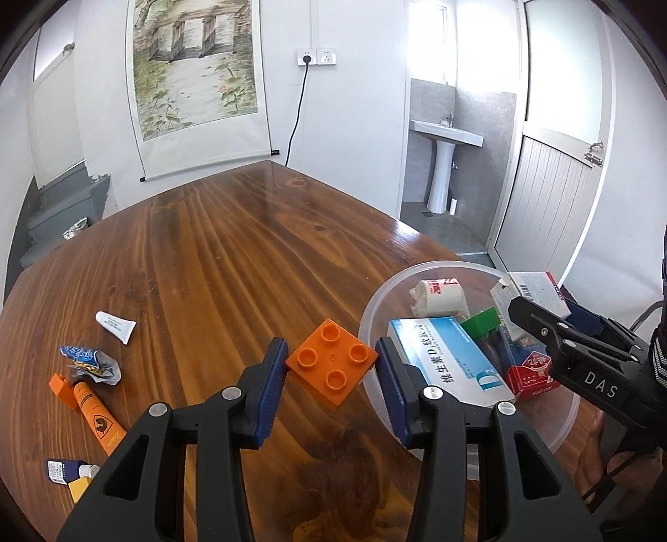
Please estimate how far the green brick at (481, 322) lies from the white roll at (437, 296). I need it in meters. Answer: Looks like 0.048 m.
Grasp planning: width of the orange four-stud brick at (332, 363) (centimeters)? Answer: Somewhere near 3.0 cm.
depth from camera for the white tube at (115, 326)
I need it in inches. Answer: About 8.6 in.
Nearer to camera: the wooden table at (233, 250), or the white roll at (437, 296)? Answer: Closer: the white roll
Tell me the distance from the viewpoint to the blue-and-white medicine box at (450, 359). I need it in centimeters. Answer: The depth is 16.2 cm.
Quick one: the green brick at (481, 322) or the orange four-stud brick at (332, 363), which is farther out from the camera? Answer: The green brick lies farther out.
